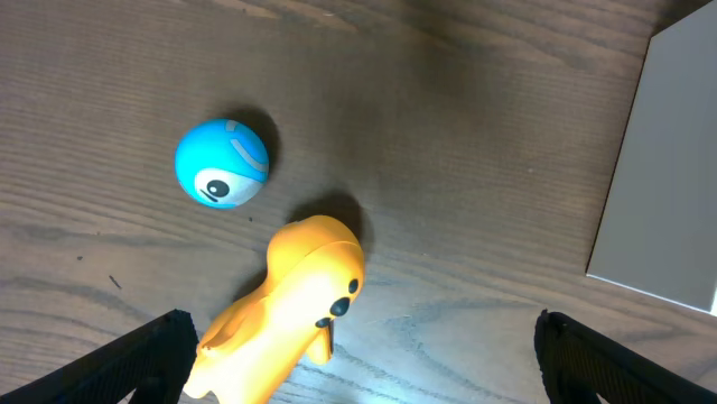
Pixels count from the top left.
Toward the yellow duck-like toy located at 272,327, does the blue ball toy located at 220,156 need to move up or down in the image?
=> down
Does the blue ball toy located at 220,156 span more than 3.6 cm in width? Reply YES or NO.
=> YES
